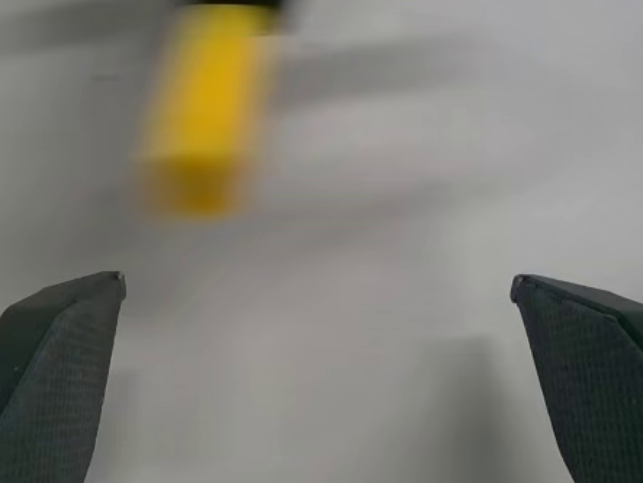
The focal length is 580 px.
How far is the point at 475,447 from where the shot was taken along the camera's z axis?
10.8cm

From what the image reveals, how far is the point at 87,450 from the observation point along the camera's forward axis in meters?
0.079

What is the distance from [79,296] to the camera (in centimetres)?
8.0

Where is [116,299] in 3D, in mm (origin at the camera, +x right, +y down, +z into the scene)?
(-35, 10, 95)

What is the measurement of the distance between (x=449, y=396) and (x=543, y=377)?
0.023m

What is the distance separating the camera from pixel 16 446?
0.059 meters

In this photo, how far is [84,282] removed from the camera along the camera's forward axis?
0.091m

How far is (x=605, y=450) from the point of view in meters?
0.078

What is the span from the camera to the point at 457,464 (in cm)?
10.8

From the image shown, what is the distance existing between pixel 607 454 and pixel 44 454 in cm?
7.2

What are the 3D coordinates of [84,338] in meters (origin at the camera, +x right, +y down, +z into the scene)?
(-0.034, 0.014, 0.080)

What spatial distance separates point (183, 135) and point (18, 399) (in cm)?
5.0

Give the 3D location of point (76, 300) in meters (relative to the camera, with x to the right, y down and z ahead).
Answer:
(-0.035, 0.008, 0.078)

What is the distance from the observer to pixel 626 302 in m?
0.084

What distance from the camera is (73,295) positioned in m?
0.080
